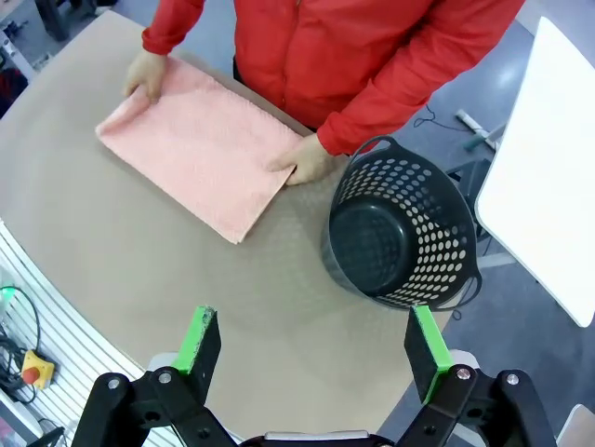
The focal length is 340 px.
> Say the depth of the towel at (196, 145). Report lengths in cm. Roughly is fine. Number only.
66
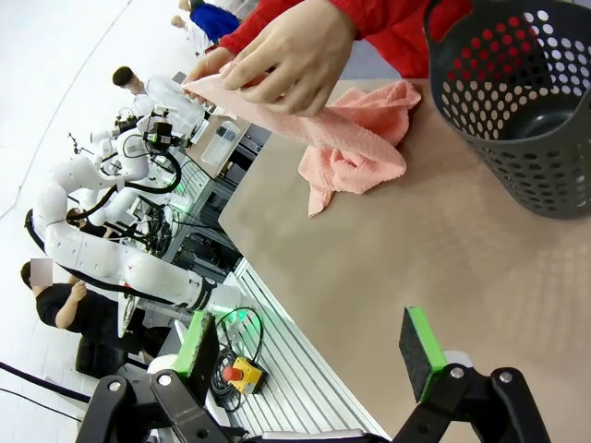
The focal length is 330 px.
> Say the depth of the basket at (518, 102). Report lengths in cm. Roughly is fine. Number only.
40
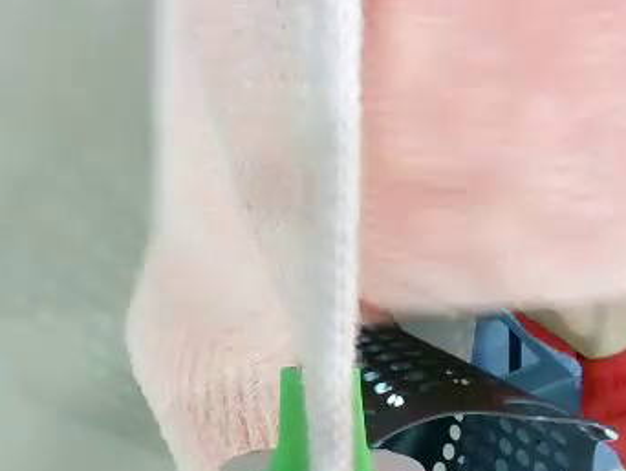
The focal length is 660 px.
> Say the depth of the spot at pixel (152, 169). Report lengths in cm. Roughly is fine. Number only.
46
